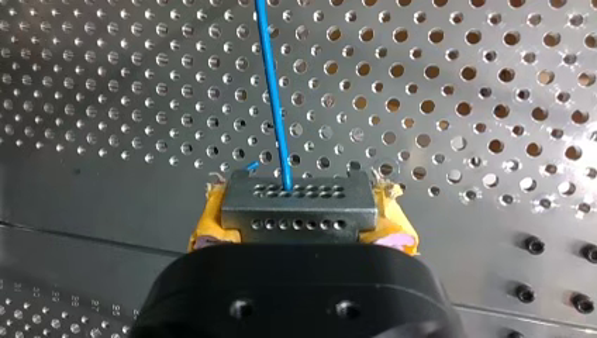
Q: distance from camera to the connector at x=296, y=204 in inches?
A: 4.7in
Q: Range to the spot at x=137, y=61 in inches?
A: 12.1in
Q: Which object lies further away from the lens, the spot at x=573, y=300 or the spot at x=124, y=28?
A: the spot at x=124, y=28
